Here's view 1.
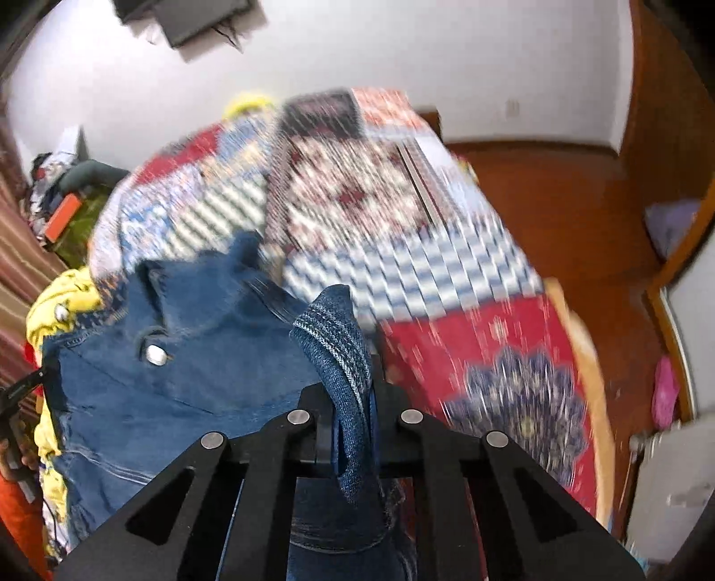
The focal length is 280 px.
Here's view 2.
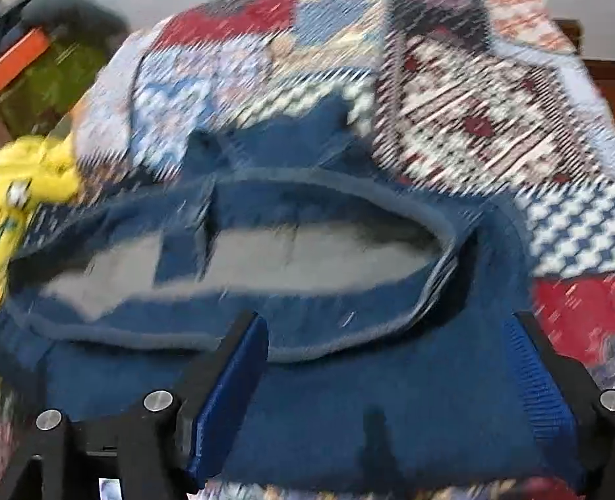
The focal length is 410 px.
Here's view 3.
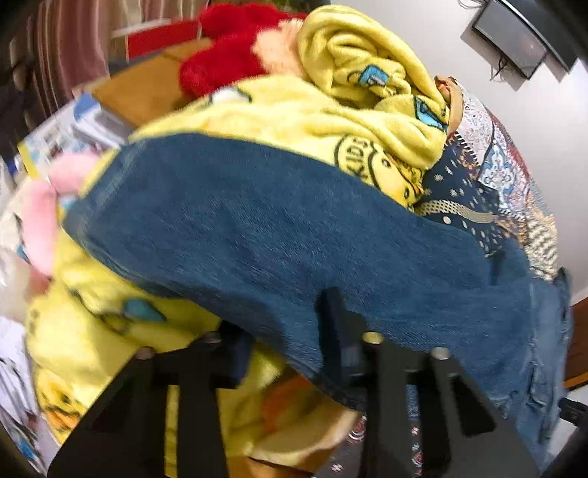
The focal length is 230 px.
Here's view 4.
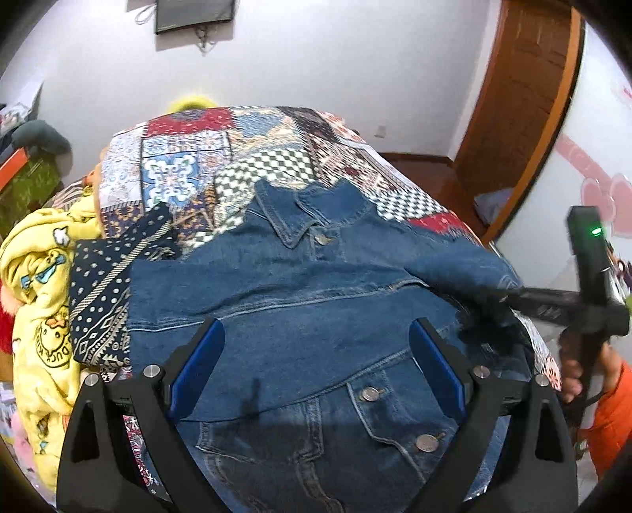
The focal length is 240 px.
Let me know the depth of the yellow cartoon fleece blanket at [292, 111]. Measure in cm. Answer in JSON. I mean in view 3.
{"estimate_cm": 17.6}
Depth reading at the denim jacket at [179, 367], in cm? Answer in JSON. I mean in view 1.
{"estimate_cm": 20.9}
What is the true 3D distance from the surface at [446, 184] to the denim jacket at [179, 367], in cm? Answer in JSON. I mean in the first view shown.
{"estimate_cm": 36.8}
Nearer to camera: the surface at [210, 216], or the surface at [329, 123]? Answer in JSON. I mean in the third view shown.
{"estimate": "surface at [210, 216]"}
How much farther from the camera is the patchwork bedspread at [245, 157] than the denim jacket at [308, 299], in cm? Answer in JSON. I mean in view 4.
{"estimate_cm": 17.8}
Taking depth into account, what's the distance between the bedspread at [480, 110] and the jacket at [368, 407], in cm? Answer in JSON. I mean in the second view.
{"estimate_cm": 32.9}
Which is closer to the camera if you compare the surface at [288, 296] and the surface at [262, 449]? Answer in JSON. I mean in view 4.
{"estimate": "surface at [262, 449]"}
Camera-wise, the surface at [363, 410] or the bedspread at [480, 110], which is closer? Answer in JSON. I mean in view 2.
{"estimate": "surface at [363, 410]"}
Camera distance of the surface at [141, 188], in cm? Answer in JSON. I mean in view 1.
{"estimate_cm": 43.8}
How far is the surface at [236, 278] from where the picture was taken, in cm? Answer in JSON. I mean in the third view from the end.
{"estimate_cm": 29.2}
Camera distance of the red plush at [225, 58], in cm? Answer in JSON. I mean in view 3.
{"estimate_cm": 18.7}
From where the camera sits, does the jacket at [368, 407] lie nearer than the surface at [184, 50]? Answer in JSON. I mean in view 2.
{"estimate": true}
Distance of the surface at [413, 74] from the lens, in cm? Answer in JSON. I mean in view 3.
{"estimate_cm": 18.3}
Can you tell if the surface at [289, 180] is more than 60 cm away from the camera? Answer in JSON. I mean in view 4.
{"estimate": false}
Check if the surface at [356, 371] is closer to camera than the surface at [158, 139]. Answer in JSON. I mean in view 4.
{"estimate": true}
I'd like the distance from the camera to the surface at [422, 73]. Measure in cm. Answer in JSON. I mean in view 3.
{"estimate_cm": 17.9}
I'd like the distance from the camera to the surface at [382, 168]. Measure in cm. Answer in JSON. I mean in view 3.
{"estimate_cm": 15.7}
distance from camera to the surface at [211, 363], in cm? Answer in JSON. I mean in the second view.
{"estimate_cm": 9.4}
